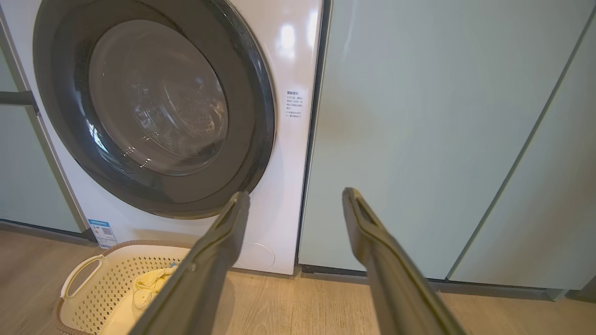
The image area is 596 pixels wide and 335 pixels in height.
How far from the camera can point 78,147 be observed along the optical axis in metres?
0.474

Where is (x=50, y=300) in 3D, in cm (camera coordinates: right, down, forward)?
(-64.6, 35.2, 55.4)

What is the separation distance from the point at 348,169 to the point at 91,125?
551 mm

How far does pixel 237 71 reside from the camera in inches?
14.93

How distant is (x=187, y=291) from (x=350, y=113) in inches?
15.95

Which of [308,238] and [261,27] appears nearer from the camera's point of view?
[261,27]

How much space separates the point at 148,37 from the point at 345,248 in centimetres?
61.7

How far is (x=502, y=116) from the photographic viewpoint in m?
0.403

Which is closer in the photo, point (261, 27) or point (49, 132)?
point (261, 27)

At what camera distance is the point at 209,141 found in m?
0.478

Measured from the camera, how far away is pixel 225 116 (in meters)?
0.442

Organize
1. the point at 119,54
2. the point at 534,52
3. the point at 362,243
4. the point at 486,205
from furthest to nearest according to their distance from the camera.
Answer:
the point at 486,205
the point at 119,54
the point at 534,52
the point at 362,243

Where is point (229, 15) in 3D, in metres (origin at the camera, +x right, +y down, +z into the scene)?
(-0.101, -0.228, 0.338)

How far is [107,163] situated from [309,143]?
17.62 inches

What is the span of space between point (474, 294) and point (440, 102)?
641 mm

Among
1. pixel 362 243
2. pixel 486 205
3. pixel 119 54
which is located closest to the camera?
pixel 362 243

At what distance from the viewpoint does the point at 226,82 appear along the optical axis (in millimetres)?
396

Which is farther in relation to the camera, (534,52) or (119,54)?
(119,54)

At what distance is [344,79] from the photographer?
39.4 centimetres

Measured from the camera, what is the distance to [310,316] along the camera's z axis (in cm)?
58.2

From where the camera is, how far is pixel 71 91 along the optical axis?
43.5 centimetres

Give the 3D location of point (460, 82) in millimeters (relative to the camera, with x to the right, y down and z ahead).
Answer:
(281, -146, 383)

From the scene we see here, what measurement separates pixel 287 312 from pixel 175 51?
2.108 feet
